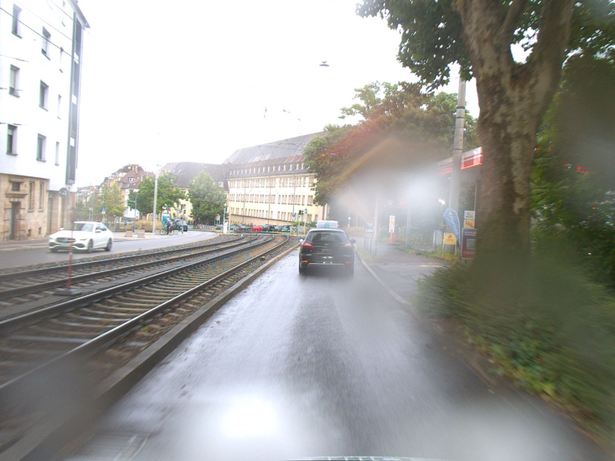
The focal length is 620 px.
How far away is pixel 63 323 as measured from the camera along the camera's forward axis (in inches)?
373

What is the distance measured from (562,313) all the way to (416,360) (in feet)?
5.71

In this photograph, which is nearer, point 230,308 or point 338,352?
point 338,352

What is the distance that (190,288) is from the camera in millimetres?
15341

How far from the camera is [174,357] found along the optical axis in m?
7.18

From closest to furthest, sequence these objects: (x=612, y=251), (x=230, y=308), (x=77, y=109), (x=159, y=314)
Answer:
(x=159, y=314), (x=230, y=308), (x=612, y=251), (x=77, y=109)

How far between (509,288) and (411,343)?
1456mm

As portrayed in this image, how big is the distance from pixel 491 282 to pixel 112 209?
7618cm

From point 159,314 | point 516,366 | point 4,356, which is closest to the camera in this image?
point 516,366

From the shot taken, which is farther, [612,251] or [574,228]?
[574,228]

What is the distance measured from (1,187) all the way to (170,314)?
26997mm

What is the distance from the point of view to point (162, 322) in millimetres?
9706

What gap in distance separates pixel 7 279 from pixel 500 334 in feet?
41.0

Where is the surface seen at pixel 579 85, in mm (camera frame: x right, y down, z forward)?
(5980, -3055, 13463)

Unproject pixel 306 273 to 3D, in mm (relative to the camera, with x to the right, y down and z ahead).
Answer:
(-40, 1272, 19407)

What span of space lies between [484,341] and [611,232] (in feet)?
27.3

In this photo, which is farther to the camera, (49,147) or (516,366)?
(49,147)

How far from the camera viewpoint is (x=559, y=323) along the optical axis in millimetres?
5950

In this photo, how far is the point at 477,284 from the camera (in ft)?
26.0

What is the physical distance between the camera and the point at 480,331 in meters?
7.16

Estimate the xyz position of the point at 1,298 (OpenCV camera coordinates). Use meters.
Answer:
(-5.62, 1.19, 11.61)

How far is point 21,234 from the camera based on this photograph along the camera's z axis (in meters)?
36.2

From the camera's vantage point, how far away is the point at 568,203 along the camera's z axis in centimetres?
1406
